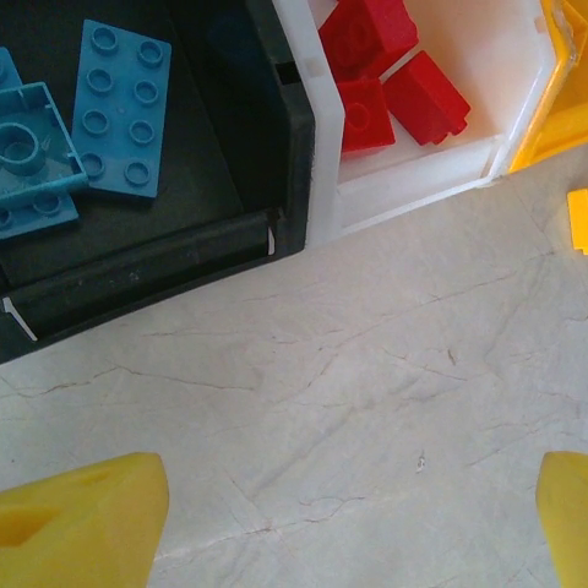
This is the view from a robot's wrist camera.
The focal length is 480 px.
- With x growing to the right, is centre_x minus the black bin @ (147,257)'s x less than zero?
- No.
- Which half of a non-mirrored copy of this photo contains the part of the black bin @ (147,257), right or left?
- Left.
